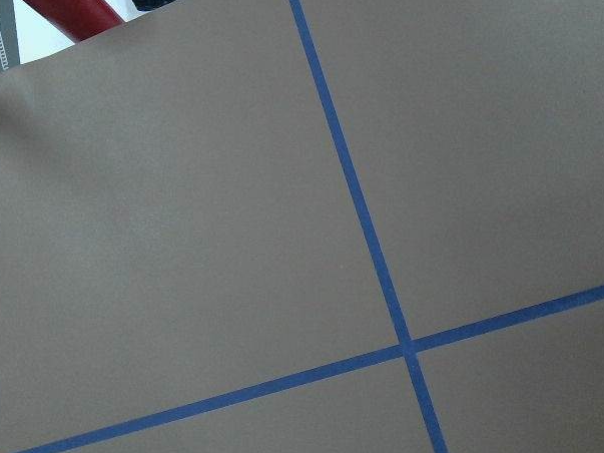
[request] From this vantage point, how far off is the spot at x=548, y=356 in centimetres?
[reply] 35.2
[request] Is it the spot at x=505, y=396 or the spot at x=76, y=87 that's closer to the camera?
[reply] spot at x=505, y=396
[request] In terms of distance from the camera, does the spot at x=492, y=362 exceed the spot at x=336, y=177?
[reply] no
